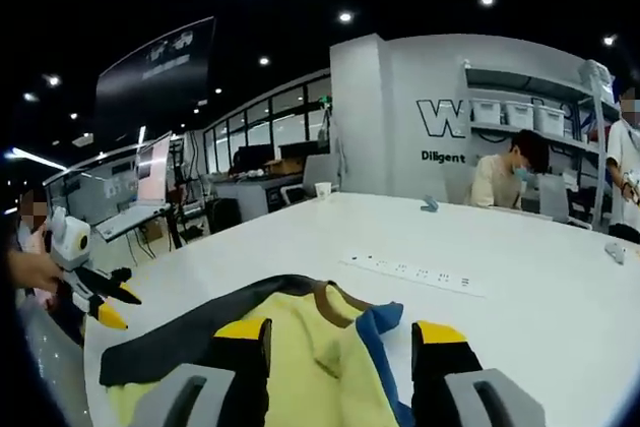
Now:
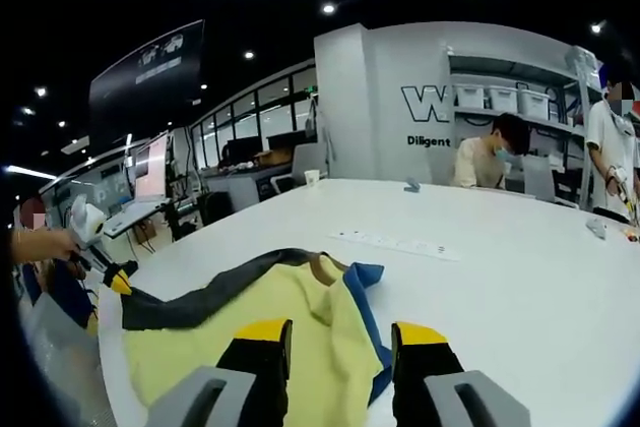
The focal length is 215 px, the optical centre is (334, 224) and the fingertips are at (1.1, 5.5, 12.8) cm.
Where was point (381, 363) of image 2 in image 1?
out of view
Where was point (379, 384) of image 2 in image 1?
out of view
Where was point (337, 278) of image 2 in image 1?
[348, 318]
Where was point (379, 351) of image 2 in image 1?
[397, 412]
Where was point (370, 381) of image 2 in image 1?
out of view
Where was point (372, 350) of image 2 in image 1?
[389, 413]
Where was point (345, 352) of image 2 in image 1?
[356, 416]
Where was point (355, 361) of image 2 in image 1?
out of view
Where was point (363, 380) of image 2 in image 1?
out of view
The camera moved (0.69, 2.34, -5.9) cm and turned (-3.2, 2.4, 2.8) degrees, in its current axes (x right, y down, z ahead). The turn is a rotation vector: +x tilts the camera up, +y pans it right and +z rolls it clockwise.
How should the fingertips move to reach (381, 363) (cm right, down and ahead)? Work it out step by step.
Same point in image 1: out of view, so can't triangulate
Depth by eye ≈ 19.2 cm
Right of the camera ≈ 5.1 cm
Down from the camera ≈ 14.8 cm
From the fingertips = (right, down, depth) - fingertips = (5.1, 14.8, 19.2) - (1.1, 5.5, 12.8) = (4.0, 9.3, 6.4) cm
Between the fingers? no
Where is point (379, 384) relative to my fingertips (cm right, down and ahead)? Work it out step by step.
Same point in image 1: out of view, so can't triangulate
Depth by eye ≈ 17.1 cm
Right of the camera ≈ 4.6 cm
Down from the camera ≈ 16.2 cm
From the fingertips = (right, down, depth) - fingertips = (4.6, 16.2, 17.1) - (1.1, 5.5, 12.8) = (3.5, 10.7, 4.3) cm
Between the fingers? no
